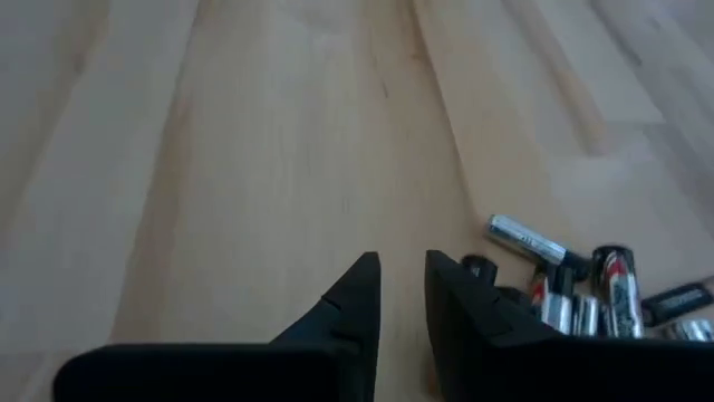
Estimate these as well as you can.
Compare the depth of the surface at (296, 246) and the surface at (321, 108); which is closer to the camera?
(a) the surface at (296, 246) (b) the surface at (321, 108)
(a) the surface at (296, 246)
Compare the depth of the batteries located at (587, 316) and the surface at (78, 152); which is closer to the camera?
(a) the surface at (78, 152) (b) the batteries located at (587, 316)
(b) the batteries located at (587, 316)
Compare the depth of the surface at (611, 58) and the surface at (84, 59); which is closer to the camera?
(a) the surface at (84, 59) (b) the surface at (611, 58)
(a) the surface at (84, 59)
Is the surface at (482, 51) more than 300 millimetres from where the picture was taken?
(a) Yes (b) No
(b) No
